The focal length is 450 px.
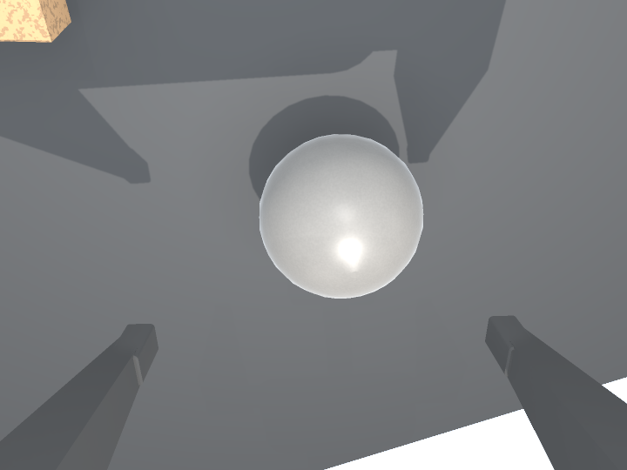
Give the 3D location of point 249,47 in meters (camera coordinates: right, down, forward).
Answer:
(-0.024, -0.071, 0.172)

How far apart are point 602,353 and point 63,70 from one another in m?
0.394

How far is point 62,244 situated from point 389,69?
17.4 cm

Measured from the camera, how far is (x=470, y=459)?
2399 mm

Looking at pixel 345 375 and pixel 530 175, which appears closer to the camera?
pixel 530 175

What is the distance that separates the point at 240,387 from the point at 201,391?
0.027 metres

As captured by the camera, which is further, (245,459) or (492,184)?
(245,459)

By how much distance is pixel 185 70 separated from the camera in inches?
6.88

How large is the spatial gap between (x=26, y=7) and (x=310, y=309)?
0.652 feet

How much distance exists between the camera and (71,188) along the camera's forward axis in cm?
20.3

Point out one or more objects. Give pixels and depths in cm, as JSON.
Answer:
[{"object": "ball", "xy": [340, 216], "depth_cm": 15.4}]

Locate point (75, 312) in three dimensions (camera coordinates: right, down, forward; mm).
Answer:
(-133, 43, 254)

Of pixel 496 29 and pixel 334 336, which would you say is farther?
pixel 334 336

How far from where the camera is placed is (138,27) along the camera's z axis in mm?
163

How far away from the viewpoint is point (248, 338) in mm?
287

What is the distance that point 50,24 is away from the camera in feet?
0.467

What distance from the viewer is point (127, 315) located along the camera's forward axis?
26.1 centimetres

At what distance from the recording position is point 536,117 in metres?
0.206
